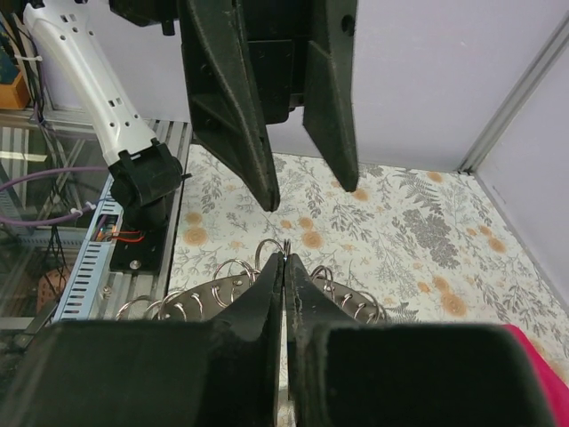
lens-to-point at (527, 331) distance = 58.3 centimeters.
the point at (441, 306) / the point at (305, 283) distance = 55.2 centimeters.
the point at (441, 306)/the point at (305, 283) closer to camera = The point at (305, 283).
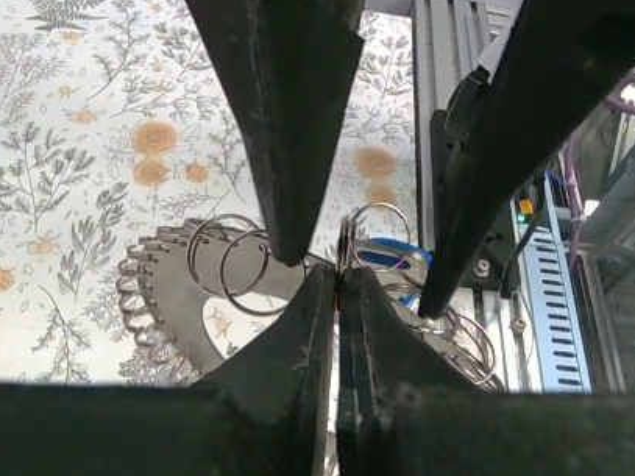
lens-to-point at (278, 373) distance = 8.2 centimeters.
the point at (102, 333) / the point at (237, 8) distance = 39.7 centimeters.
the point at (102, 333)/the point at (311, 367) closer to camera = The point at (311, 367).
